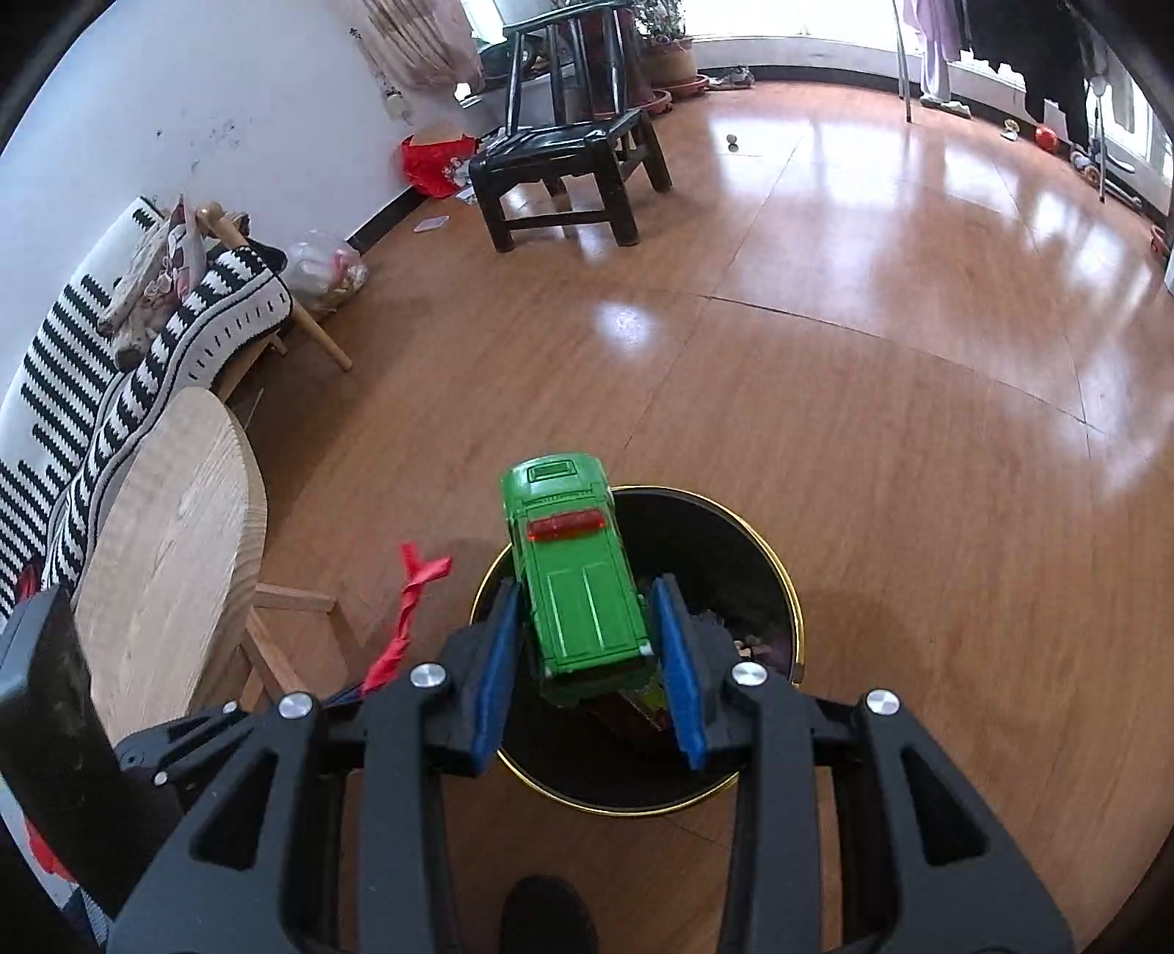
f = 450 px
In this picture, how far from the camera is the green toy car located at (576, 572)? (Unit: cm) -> ~12 cm
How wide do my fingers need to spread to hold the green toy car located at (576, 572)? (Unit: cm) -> ~3 cm
